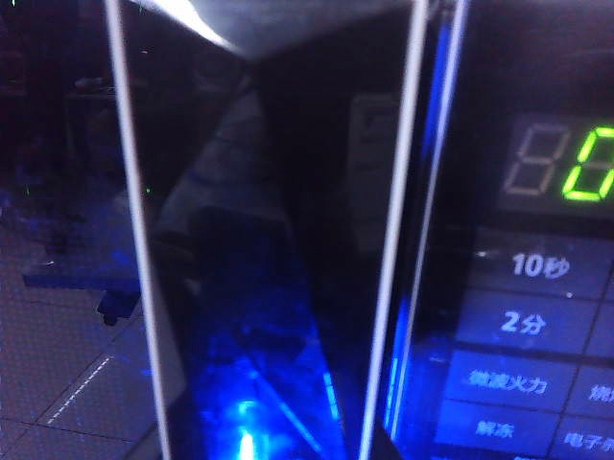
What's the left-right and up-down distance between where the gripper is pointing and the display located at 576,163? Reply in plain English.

5.9 centimeters to the right and 4.9 centimeters up.

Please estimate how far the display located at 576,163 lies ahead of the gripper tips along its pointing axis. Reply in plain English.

It's 1.7 centimeters.

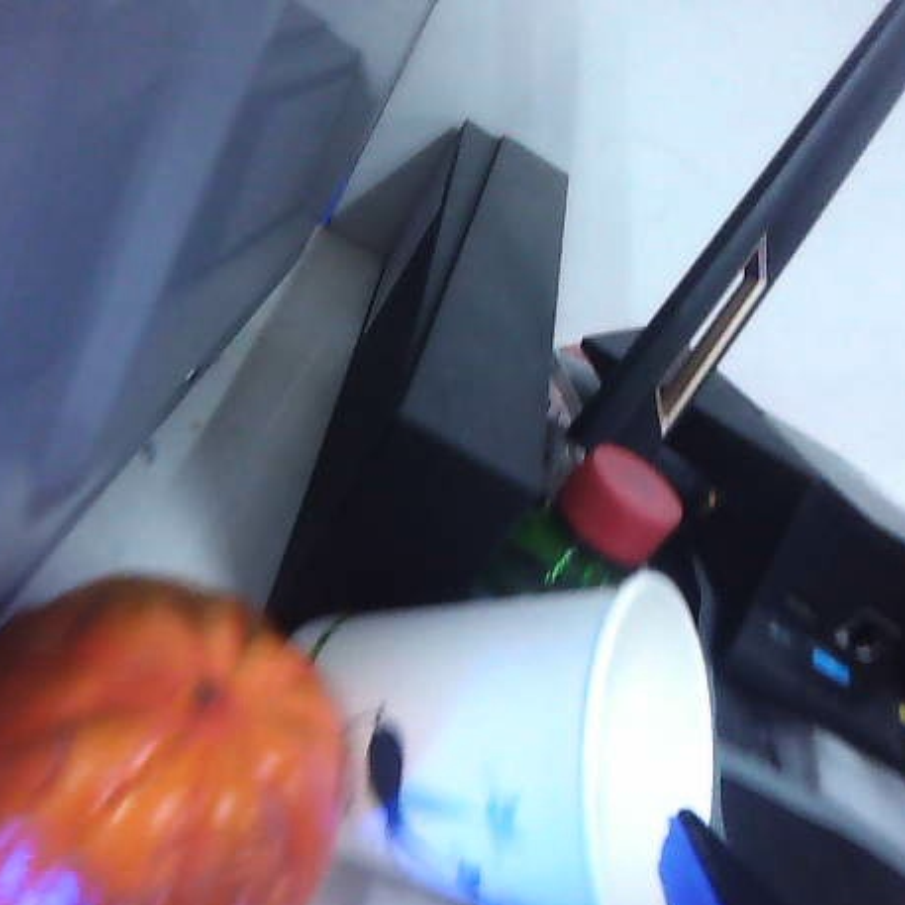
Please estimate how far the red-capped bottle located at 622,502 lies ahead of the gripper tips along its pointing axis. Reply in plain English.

It's 12.3 centimeters.

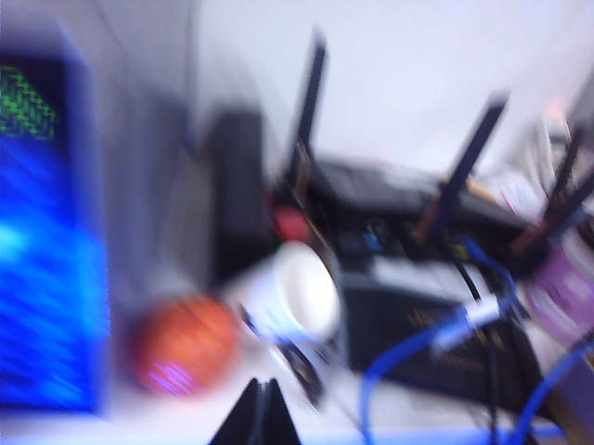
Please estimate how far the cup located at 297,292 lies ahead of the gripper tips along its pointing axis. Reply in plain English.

It's 19.7 centimeters.

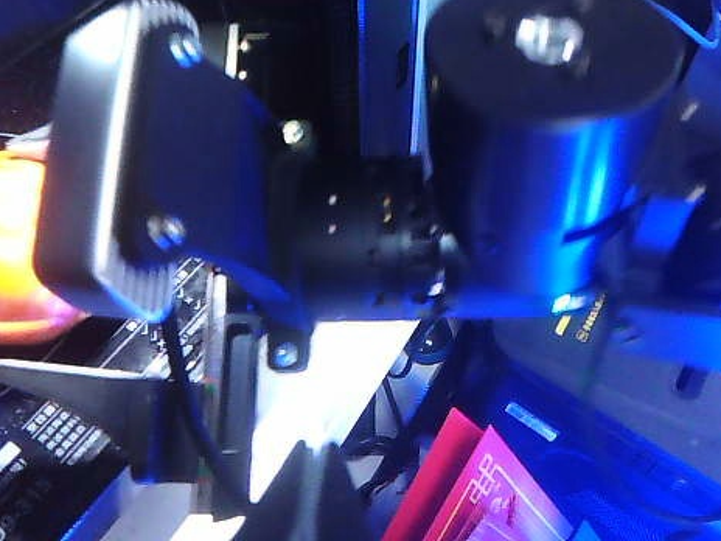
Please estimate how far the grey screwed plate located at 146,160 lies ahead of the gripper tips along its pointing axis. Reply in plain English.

It's 6.8 centimeters.

